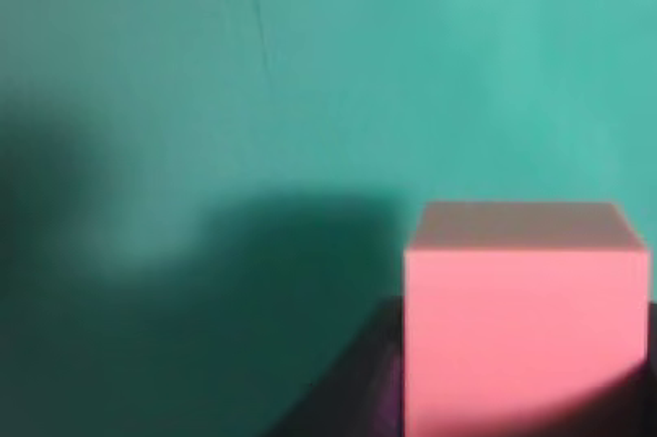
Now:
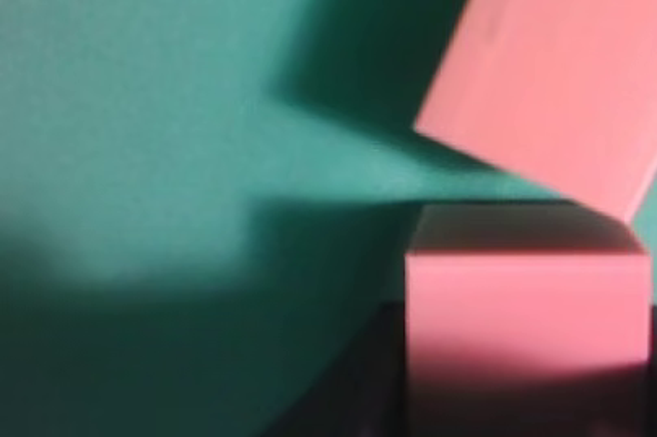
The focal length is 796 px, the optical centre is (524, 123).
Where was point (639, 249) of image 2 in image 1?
moved
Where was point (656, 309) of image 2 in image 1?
on the gripper
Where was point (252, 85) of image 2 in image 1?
out of view
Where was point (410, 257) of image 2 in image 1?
moved
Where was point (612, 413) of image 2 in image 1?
moved
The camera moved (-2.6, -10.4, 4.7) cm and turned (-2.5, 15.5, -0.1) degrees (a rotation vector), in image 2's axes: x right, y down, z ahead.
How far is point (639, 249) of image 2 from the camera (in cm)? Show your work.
Same point in image 1: it moved, so can't triangulate
Depth by eye ~ 10.1 cm
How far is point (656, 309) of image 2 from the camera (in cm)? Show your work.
Same point in image 1: it moves with the camera, so can't triangulate
Depth by eye ~ 11.3 cm
